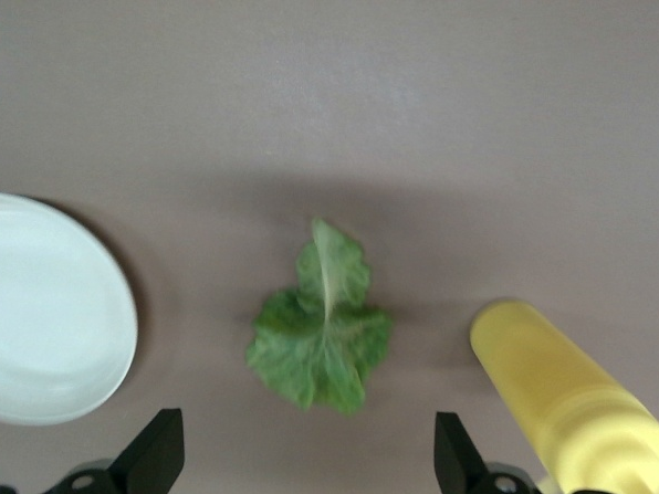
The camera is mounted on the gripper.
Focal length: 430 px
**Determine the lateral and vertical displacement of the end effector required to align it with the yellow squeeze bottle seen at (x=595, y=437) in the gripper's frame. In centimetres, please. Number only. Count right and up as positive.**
(+13.7, -3.0)

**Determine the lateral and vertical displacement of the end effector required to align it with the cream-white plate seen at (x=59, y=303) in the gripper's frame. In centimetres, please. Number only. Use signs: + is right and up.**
(-22.5, +0.6)

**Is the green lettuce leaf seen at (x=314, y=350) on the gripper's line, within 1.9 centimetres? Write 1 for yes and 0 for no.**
0

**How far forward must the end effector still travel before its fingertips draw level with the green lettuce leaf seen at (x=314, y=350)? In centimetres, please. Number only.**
19.3

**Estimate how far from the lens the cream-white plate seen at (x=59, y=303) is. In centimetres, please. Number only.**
35.8

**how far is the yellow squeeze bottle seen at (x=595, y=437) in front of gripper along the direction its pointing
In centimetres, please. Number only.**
4.2

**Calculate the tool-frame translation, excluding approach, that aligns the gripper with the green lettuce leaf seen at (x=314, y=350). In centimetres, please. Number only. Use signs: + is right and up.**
(-1.0, -3.3)

